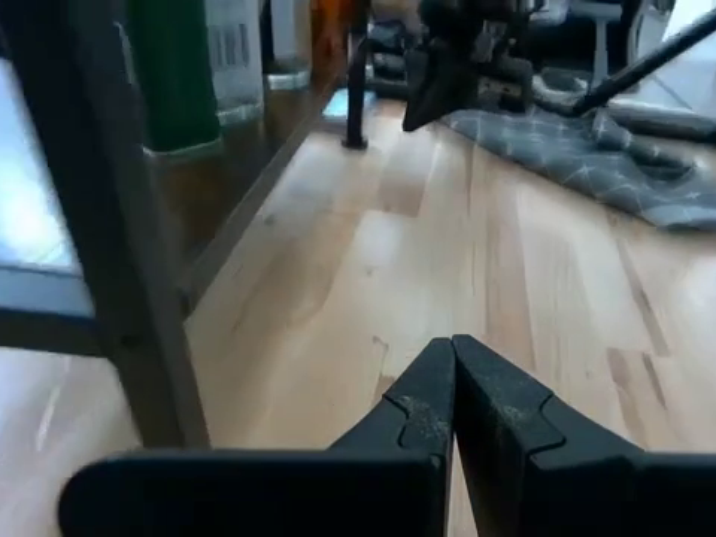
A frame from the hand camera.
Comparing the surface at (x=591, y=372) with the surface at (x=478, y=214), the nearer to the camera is the surface at (x=591, y=372).
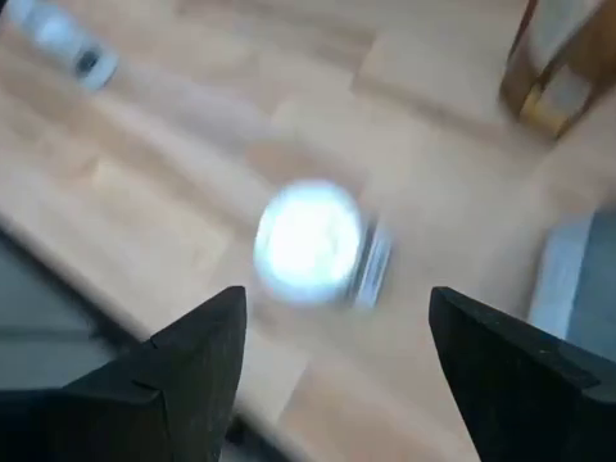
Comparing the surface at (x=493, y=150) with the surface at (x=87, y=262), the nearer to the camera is the surface at (x=493, y=150).
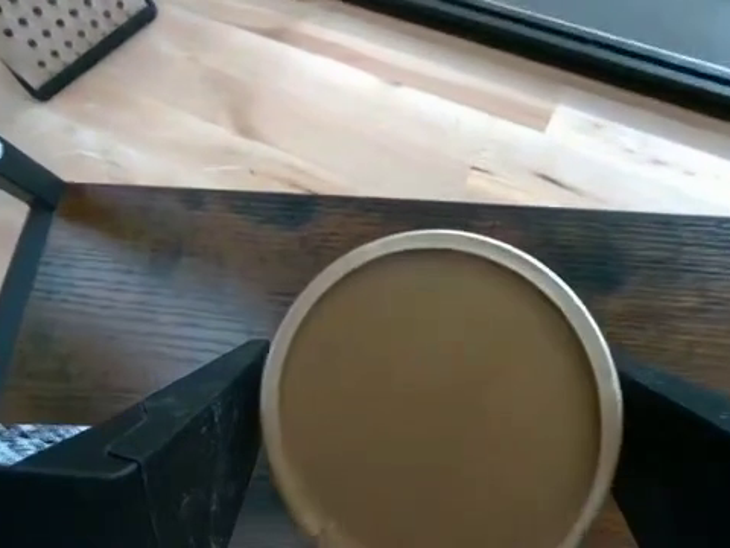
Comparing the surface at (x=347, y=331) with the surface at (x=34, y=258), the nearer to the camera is the surface at (x=347, y=331).
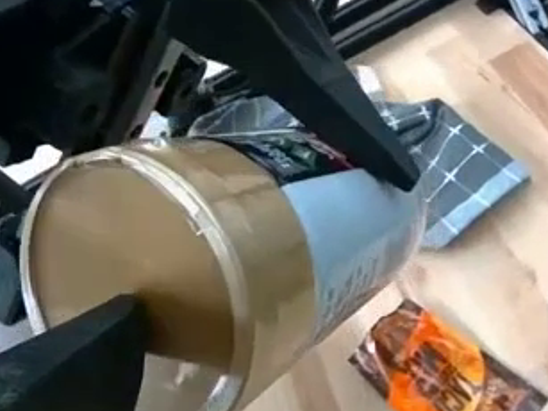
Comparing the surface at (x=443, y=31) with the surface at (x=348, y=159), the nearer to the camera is the surface at (x=348, y=159).
